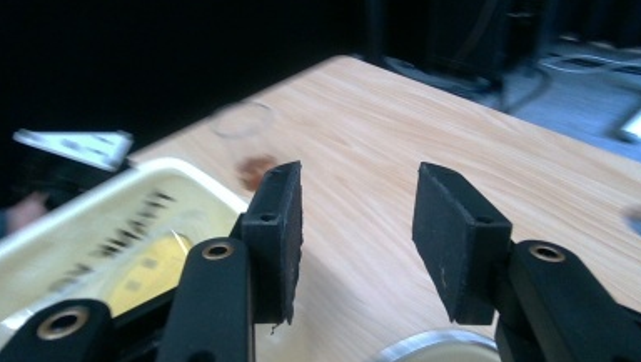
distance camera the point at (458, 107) about 53 centimeters
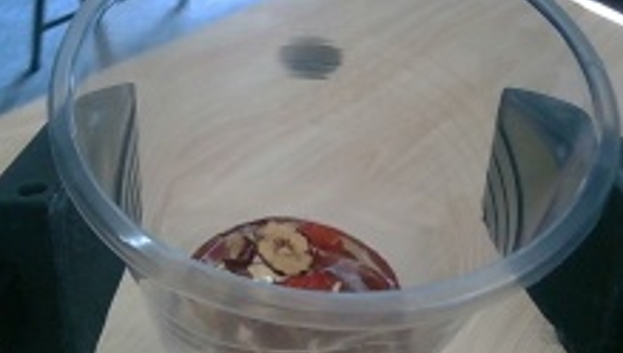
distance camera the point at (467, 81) about 10 centimeters
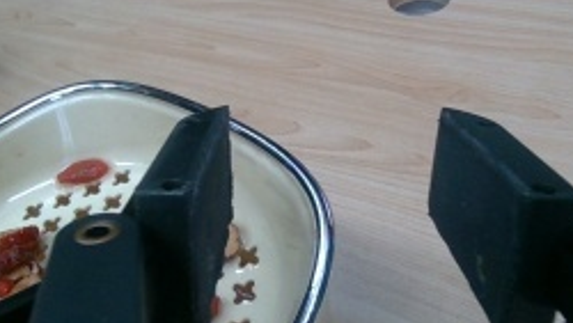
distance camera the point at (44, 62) about 45 centimeters
